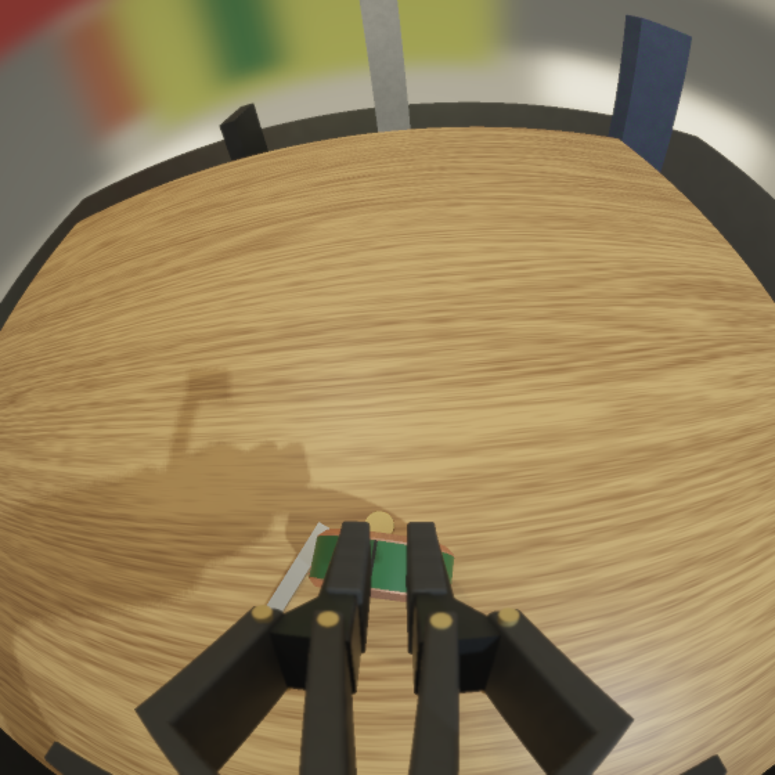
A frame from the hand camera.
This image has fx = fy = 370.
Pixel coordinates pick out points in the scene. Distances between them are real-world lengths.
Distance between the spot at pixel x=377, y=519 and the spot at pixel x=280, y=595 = 9 centimetres
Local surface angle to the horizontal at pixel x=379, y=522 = 0°
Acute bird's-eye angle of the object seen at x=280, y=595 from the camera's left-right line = 61°
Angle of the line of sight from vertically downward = 33°
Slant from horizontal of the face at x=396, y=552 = 15°
